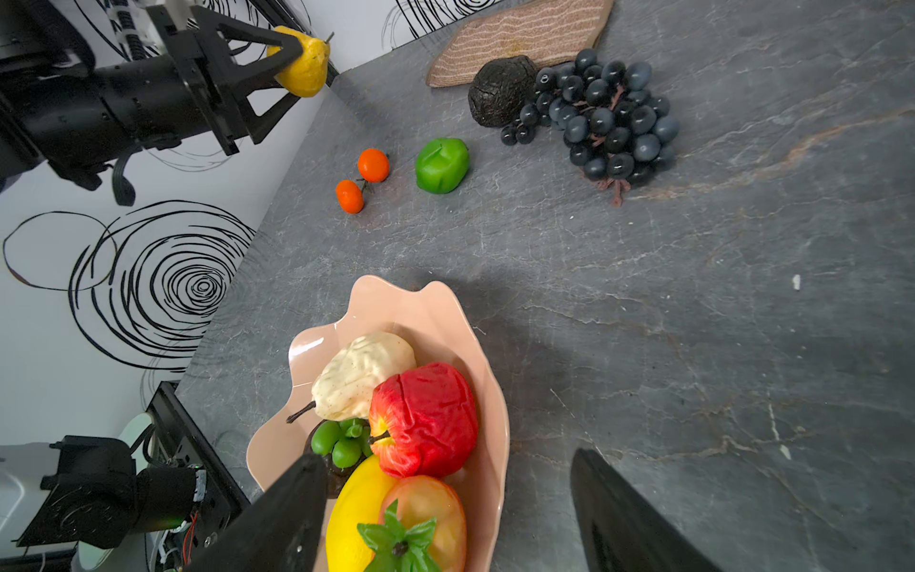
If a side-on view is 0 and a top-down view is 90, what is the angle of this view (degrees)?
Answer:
51 deg.
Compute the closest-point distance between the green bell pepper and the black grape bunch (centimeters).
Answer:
3.7cm.
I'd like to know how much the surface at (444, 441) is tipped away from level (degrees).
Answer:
65 deg.
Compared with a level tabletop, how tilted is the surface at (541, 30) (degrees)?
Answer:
1 deg.
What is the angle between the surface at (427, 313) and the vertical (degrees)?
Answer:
41 deg.
